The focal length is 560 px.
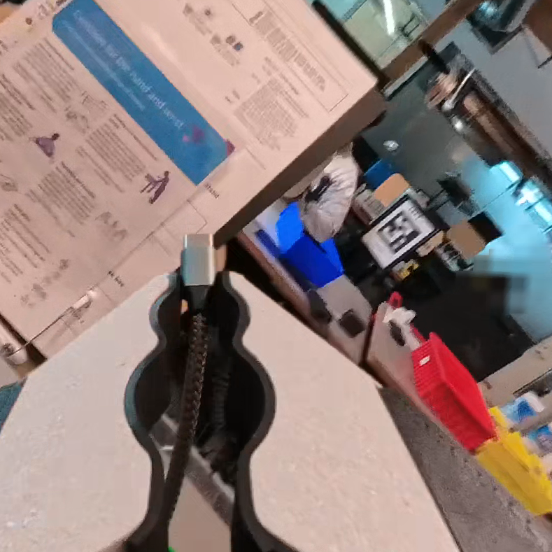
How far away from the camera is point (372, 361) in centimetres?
175.1

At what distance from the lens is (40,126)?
0.522 meters

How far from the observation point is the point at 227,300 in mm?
122

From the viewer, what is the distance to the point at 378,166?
188.26 inches

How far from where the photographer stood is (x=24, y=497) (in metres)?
0.068

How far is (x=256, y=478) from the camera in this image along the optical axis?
0.248 ft

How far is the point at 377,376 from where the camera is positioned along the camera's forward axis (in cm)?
177.3

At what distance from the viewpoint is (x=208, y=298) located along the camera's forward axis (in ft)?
0.433
